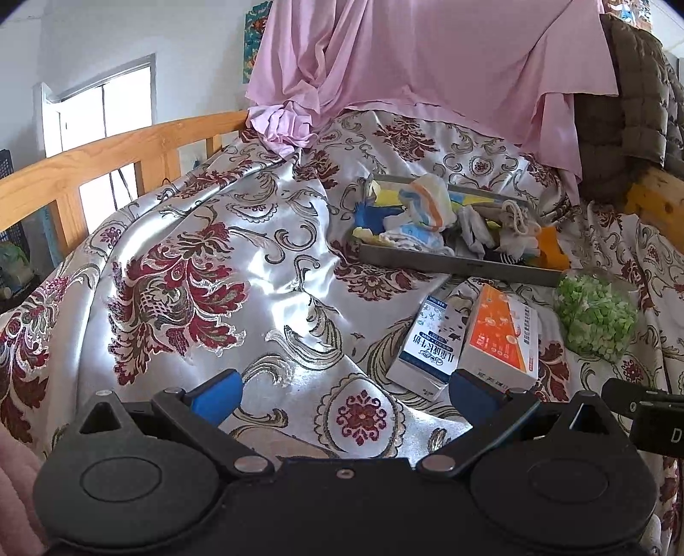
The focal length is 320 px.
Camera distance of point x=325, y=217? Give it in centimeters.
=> About 47.6cm
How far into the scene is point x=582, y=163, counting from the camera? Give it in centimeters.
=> About 65.6cm
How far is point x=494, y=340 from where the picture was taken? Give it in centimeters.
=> About 27.2cm
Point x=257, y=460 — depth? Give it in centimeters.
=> About 6.1cm
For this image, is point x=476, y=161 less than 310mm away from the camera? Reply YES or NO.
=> NO
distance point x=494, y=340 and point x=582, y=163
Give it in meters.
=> About 0.768m
